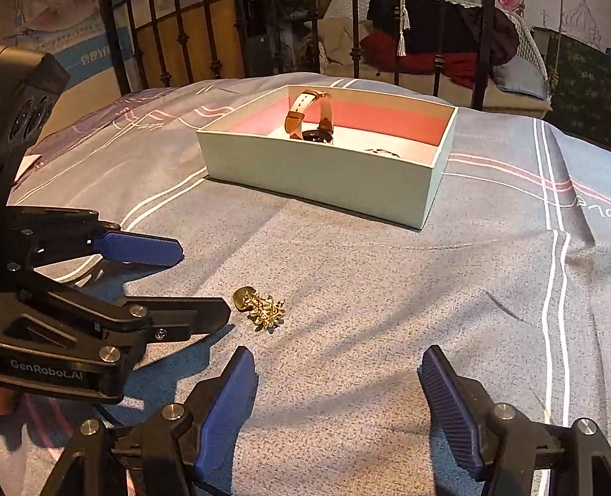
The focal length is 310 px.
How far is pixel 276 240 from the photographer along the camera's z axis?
198 mm

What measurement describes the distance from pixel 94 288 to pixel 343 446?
0.613 feet

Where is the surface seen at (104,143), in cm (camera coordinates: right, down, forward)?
(-35.8, -18.9, 44.0)

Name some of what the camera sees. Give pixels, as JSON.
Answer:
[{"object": "tan-strap watch", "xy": [307, 114]}]

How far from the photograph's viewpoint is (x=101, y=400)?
0.253ft

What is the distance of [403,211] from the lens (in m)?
0.197

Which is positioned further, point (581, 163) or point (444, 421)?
point (581, 163)

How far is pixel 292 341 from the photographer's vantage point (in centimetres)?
14.0

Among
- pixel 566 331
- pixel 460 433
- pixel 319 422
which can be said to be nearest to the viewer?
pixel 460 433

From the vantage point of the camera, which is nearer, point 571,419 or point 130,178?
point 571,419

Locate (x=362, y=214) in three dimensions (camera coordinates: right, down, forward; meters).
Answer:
(0.040, -0.024, 0.216)

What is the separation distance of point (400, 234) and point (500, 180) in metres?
0.133

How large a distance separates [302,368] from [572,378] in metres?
0.139

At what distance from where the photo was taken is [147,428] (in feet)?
0.206

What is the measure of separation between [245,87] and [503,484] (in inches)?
22.60

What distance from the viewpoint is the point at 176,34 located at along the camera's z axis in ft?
2.605

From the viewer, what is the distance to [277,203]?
23.3 cm

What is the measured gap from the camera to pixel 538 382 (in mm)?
104
